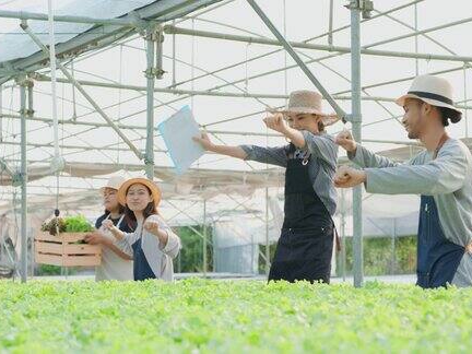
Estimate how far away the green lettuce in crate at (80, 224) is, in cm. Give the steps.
Opposite edges: (63, 224), (93, 224)
True span ≈ 21.6 cm
Apparent span = 93 − 63 = 30 px
Focal length ≈ 980 px
Depth = focal length × true span ÷ apparent span = 980 × 21.6 ÷ 30 = 705.6 cm
